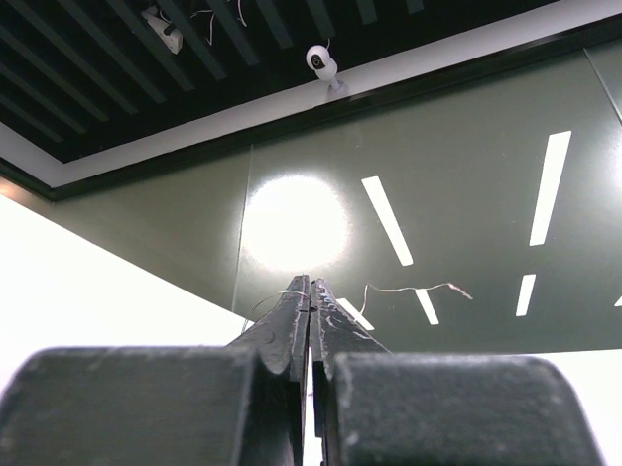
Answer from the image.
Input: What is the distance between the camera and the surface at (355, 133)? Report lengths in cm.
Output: 134.6
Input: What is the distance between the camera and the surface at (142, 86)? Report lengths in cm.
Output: 156.4
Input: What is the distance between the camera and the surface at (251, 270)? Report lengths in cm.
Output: 124.2
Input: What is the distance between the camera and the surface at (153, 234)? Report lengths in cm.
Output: 153.5
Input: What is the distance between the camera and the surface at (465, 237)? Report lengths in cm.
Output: 99.8
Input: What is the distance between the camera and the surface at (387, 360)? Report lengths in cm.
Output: 3.4
